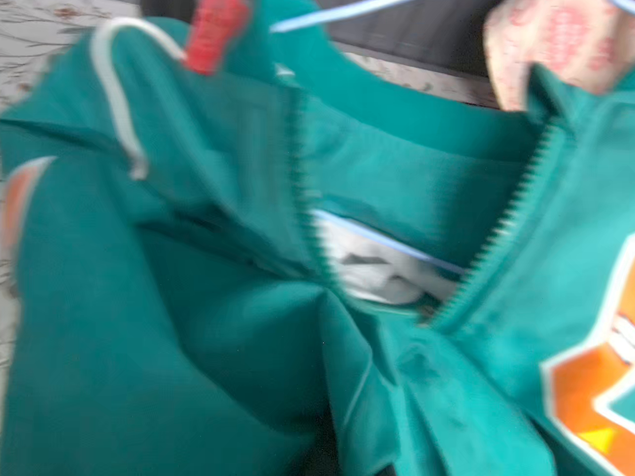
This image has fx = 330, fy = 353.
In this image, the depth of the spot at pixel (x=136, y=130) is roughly 14.0 cm.
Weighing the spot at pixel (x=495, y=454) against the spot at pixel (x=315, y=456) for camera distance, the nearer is the spot at pixel (x=315, y=456).
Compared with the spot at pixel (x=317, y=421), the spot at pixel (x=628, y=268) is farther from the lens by 4.2 cm.
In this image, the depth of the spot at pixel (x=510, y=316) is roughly 14.2 cm.
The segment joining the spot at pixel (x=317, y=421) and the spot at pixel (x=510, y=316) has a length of 10.2 cm.
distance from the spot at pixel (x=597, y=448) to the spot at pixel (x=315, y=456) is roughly 15.8 cm
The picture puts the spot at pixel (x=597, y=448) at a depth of 14.7 cm.
